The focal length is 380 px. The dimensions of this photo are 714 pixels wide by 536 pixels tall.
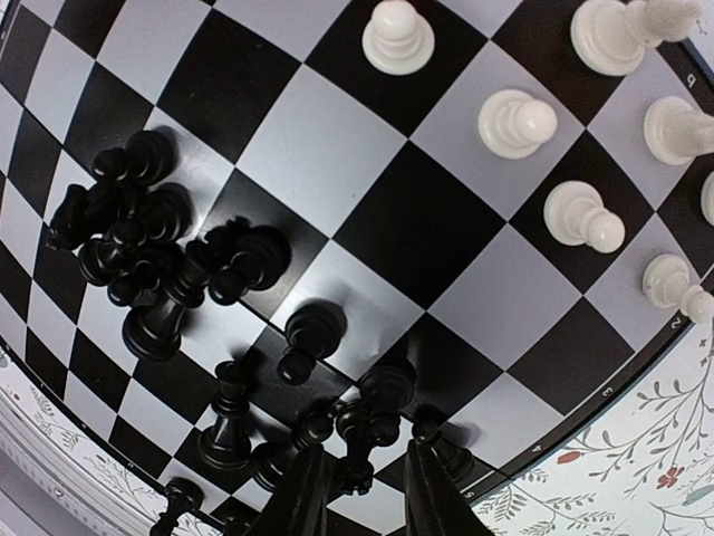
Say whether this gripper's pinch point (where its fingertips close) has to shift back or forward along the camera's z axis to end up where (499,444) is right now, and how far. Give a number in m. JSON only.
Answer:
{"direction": "forward", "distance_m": 0.020}

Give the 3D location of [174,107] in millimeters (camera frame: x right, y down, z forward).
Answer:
(-50, -43, 90)

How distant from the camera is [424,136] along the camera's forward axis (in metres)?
0.084

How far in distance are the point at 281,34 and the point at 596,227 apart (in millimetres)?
83

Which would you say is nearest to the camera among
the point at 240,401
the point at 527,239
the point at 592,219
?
the point at 592,219

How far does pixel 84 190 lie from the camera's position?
79 mm

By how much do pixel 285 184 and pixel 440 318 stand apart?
53mm

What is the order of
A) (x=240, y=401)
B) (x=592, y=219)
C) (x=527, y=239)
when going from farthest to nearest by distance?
1. (x=240, y=401)
2. (x=527, y=239)
3. (x=592, y=219)

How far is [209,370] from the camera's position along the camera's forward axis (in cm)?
11.8

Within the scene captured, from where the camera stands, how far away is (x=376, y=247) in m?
0.095

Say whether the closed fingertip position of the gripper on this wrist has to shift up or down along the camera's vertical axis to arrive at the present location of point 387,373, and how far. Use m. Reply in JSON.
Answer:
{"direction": "up", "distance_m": 0.022}

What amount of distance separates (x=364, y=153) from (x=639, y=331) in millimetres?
96

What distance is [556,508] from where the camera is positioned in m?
0.145

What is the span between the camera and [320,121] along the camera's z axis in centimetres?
8.6

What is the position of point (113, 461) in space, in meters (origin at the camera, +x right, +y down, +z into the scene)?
(-0.155, 0.124, 0.184)

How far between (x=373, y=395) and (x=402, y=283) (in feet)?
0.106

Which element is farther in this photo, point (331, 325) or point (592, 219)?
point (331, 325)

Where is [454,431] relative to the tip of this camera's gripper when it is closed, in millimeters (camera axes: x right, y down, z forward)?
(30, 1, 20)

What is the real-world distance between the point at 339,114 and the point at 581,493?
0.192 meters

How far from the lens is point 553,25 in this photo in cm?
7.0

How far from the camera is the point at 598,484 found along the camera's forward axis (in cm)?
13.7

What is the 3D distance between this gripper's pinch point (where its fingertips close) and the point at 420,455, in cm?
1.9

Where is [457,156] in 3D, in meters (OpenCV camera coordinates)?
(0.023, -0.025, 0.085)

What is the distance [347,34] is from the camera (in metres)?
0.078

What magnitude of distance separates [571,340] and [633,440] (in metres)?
0.087

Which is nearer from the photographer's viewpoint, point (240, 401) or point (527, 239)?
point (527, 239)

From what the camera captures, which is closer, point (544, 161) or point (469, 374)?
point (544, 161)
